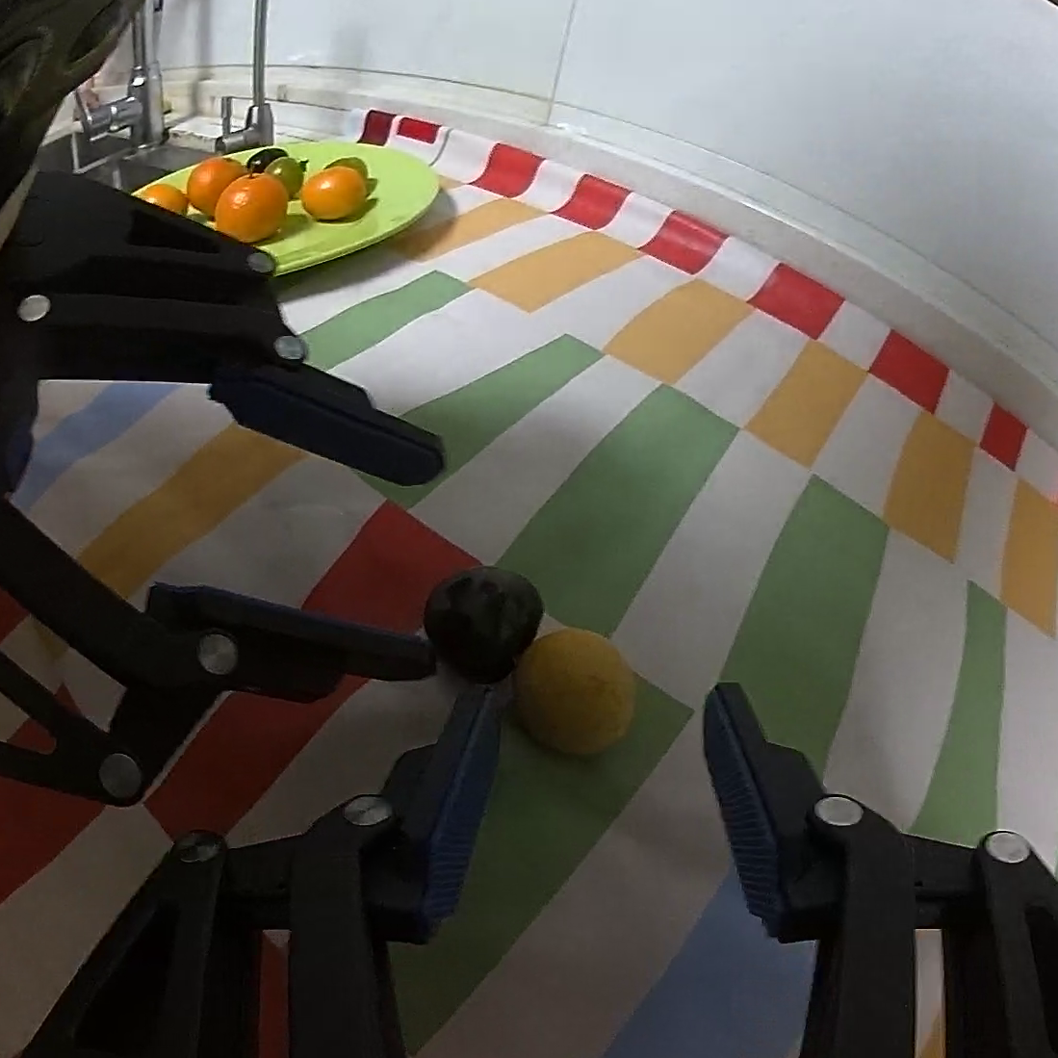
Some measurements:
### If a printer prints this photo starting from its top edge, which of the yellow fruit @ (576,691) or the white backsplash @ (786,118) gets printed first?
The white backsplash

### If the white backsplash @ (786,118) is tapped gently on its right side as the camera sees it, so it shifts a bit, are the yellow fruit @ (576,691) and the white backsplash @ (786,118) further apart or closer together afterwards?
Closer together

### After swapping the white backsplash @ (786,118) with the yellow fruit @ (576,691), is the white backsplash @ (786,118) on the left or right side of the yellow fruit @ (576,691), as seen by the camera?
Left

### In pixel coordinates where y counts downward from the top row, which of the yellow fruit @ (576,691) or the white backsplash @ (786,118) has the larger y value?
The yellow fruit

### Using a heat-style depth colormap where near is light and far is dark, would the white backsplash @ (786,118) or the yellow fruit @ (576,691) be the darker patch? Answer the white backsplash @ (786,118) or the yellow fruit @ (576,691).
The white backsplash

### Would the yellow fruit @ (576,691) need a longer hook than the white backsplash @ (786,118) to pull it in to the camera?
No

